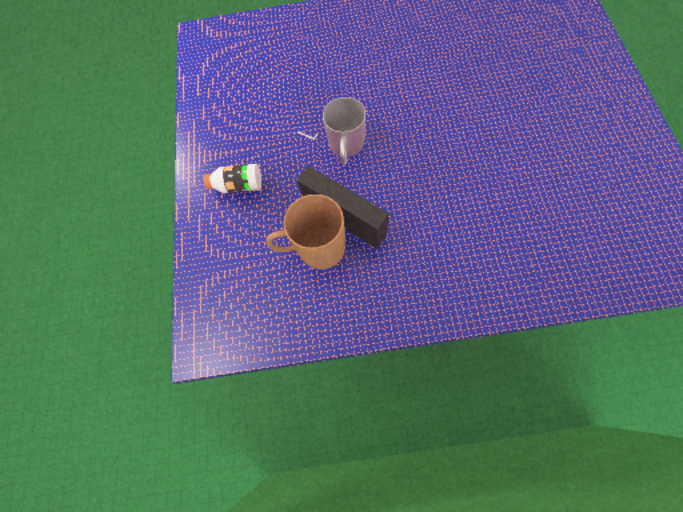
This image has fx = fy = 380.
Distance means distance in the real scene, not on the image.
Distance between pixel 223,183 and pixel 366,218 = 29.6 centimetres
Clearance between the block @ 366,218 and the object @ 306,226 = 0.7 centimetres
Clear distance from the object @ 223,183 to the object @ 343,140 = 14.9 centimetres
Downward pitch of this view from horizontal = 70 deg
